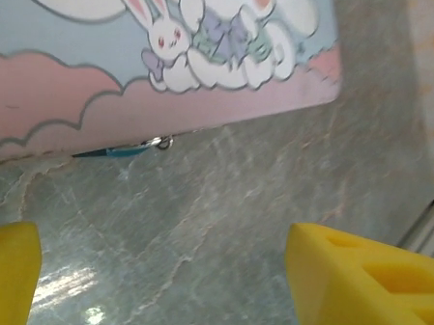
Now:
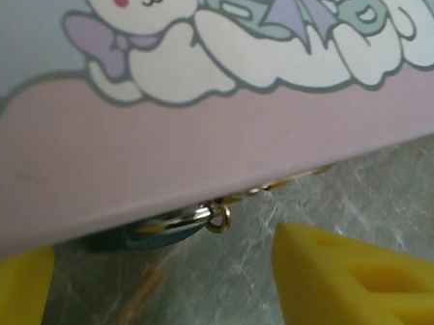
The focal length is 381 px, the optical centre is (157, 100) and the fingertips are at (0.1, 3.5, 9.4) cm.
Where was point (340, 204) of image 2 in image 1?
[222, 129]
